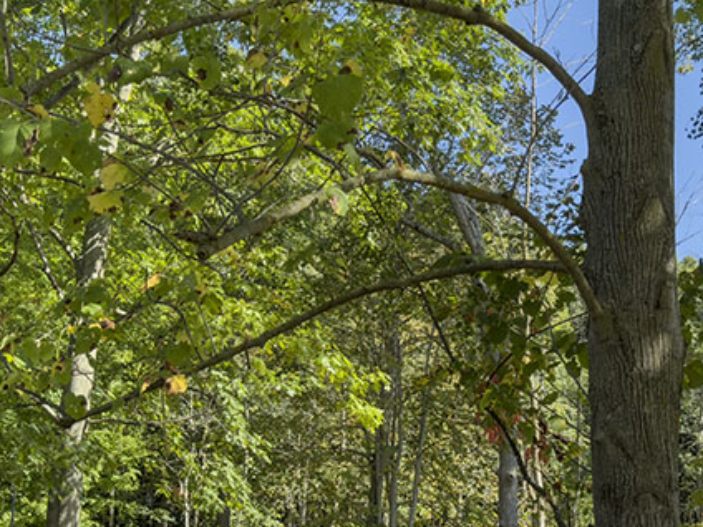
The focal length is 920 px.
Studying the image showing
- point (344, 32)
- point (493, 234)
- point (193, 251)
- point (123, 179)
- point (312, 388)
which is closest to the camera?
point (123, 179)

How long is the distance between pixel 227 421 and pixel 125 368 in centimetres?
144

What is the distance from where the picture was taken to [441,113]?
957 centimetres

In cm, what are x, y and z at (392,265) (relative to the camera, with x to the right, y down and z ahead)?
(35, 3, 779)

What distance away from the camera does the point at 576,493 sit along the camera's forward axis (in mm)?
4901

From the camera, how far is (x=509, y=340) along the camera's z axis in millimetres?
4449

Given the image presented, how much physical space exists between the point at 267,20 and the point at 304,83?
300 mm

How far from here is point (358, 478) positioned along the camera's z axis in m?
22.0

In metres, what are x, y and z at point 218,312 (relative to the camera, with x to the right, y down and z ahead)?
(-0.48, 0.18, 3.36)

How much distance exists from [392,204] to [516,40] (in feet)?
7.79

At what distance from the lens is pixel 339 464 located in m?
21.4

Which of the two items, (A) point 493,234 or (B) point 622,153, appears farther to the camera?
(A) point 493,234

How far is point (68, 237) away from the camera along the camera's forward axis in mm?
3075

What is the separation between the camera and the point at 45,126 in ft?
7.59

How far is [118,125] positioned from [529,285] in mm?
4769

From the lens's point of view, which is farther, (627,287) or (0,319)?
(0,319)

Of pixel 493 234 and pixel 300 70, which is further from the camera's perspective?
pixel 493 234

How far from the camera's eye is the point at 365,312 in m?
15.4

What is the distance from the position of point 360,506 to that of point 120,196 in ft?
67.1

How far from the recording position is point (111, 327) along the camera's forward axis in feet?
11.4

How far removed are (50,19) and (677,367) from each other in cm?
637

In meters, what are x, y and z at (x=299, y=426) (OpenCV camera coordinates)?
(-1.12, 3.55, 19.79)

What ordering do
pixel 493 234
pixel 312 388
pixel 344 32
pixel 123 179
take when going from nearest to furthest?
pixel 123 179, pixel 344 32, pixel 493 234, pixel 312 388
